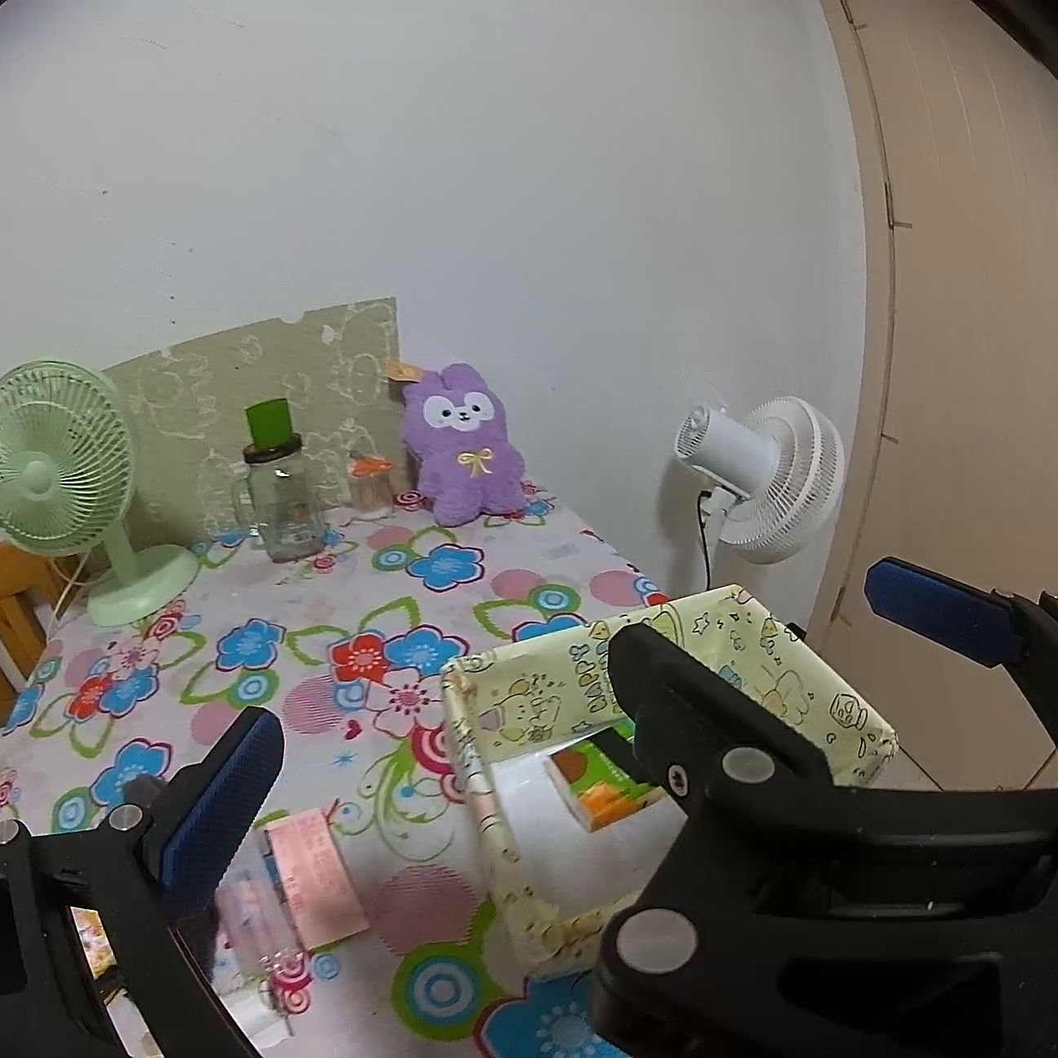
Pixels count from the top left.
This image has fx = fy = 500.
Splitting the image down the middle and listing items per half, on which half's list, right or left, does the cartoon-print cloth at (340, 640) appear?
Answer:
Left.
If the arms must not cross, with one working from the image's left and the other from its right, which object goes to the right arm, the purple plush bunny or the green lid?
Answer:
The purple plush bunny.
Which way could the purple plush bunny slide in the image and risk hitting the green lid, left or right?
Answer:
Left.
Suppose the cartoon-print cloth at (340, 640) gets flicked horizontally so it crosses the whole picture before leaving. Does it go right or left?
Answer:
Right.
